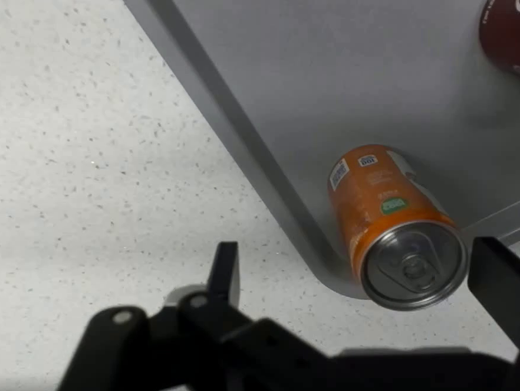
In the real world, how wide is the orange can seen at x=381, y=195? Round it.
0.05 metres.
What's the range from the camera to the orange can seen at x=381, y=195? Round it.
0.22 metres.
